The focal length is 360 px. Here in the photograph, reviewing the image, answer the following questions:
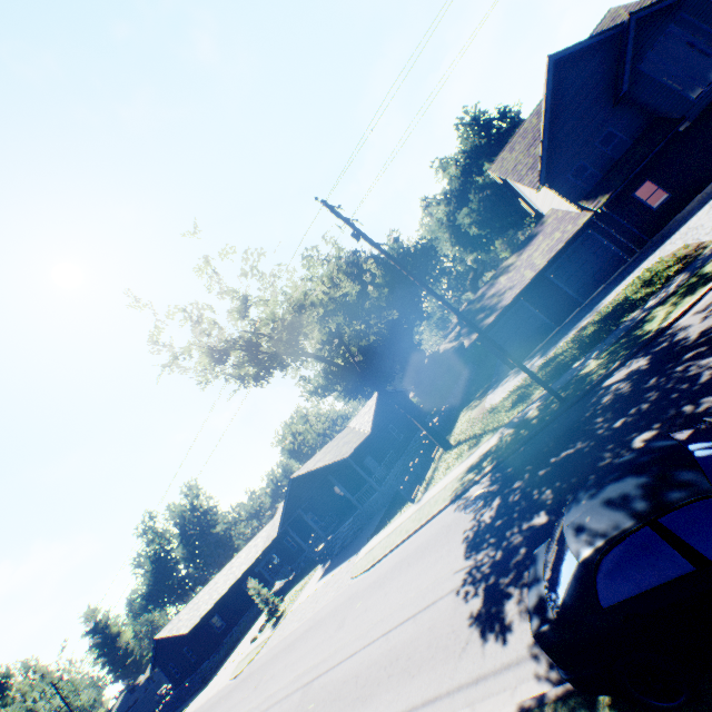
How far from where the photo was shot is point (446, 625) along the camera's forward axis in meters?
8.33

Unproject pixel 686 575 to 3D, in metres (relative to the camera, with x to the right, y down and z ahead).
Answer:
(3.22, 2.14, 3.46)

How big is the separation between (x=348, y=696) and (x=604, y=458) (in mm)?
9135

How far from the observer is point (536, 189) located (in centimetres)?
2223

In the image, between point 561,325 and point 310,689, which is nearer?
point 310,689

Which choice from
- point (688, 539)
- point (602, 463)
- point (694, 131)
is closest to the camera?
point (688, 539)

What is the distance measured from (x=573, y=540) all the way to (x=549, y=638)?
1.17 m

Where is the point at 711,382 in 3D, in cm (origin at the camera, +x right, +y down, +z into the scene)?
(713, 52, 714)

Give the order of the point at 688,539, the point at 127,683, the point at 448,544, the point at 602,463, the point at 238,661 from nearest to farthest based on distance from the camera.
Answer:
the point at 688,539, the point at 602,463, the point at 448,544, the point at 238,661, the point at 127,683

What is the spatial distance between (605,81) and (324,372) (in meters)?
40.2

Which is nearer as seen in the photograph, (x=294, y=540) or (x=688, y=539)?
(x=688, y=539)

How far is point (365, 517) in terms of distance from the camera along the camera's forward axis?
27.4 m

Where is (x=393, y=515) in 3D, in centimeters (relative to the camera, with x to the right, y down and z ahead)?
(228, 976, 2177)

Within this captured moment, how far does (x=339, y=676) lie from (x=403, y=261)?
47703mm

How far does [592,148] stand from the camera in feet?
68.4

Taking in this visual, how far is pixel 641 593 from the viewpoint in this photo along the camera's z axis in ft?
12.1

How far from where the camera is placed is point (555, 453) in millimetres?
10359

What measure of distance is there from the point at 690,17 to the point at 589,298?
13948mm

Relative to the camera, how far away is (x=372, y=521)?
85.8ft

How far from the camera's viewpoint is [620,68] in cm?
1878

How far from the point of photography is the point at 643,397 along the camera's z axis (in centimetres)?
874

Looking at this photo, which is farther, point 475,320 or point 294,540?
point 294,540

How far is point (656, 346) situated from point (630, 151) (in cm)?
1630
